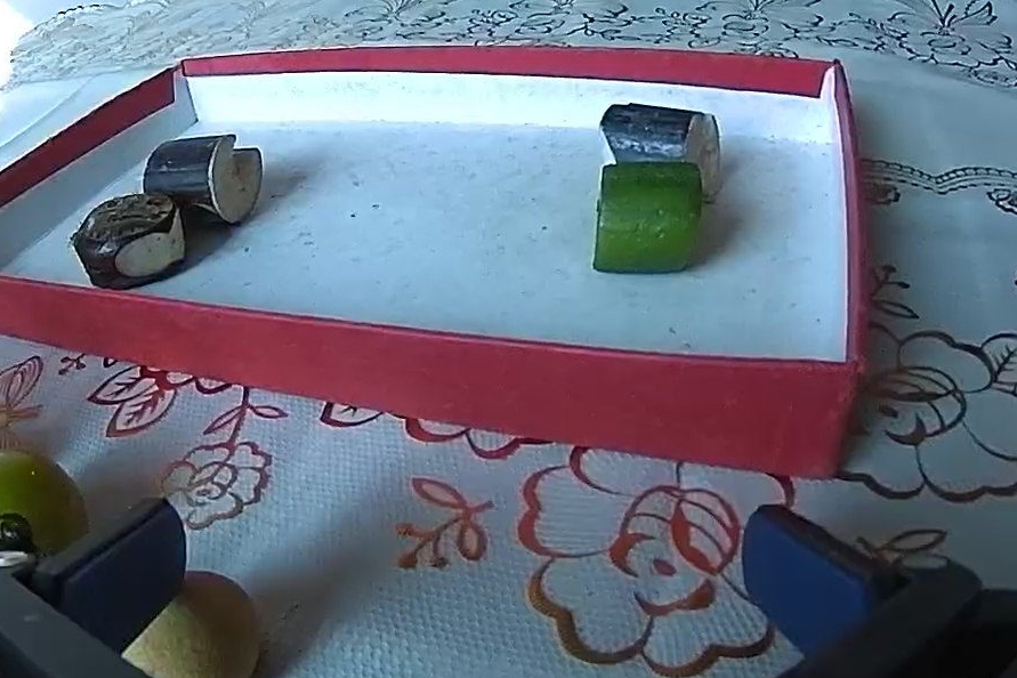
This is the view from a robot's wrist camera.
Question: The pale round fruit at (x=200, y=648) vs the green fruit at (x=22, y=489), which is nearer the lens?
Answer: The pale round fruit.

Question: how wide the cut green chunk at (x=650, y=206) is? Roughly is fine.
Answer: 1 inch.

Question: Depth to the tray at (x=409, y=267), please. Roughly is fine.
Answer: 11 inches.

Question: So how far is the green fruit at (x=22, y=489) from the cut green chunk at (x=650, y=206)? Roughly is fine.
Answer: 7 inches.

